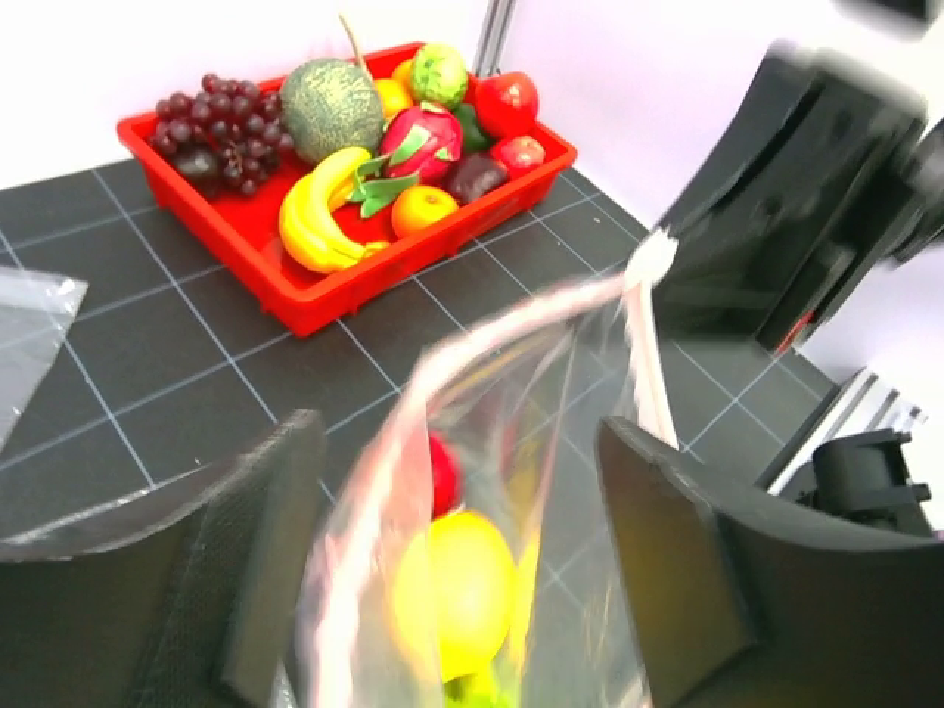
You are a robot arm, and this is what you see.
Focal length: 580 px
[request] If this image were projected onto a see-through screen, is the red tray @ (283, 283) on the right or left for viewers on the projector's side?
[reply] left
[request] Seen from the camera, would moving rightward make the gripper's sideways miss of the banana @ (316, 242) worse?
[reply] yes
[request] Coming at the banana from the side nearest the gripper: is that from the left or right in the image?
[reply] right
